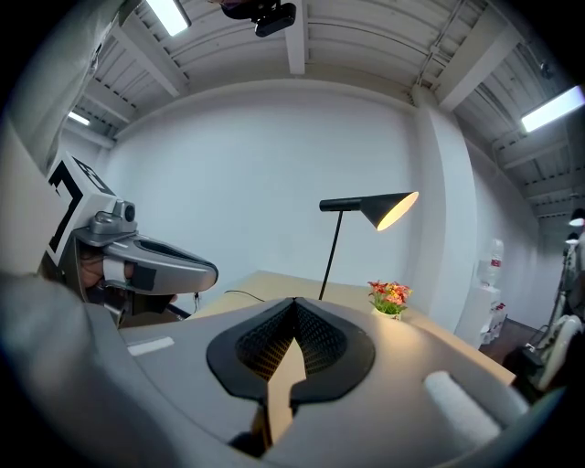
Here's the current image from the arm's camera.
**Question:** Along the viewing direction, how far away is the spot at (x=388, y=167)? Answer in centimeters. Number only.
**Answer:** 94.6

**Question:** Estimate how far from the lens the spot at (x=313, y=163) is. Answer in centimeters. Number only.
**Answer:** 98.8

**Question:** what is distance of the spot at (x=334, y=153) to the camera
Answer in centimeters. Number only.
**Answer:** 98.1

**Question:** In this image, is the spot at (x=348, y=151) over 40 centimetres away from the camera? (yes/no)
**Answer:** Yes

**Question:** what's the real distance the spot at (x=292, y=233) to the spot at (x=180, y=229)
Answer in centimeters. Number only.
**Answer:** 102.4

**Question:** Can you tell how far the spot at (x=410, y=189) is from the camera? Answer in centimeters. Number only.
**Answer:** 92.5

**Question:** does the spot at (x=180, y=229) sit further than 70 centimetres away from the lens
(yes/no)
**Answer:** Yes

